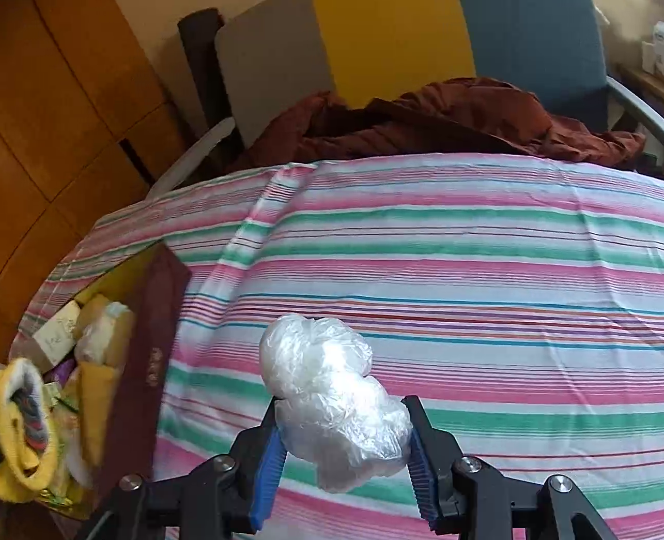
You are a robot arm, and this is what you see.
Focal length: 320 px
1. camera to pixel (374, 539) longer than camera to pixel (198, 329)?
No.
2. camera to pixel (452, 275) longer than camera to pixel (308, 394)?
Yes.
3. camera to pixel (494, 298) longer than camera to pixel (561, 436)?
Yes.
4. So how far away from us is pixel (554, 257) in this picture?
About 20.6 cm.
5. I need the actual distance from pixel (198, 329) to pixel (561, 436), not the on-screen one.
About 29.8 cm.
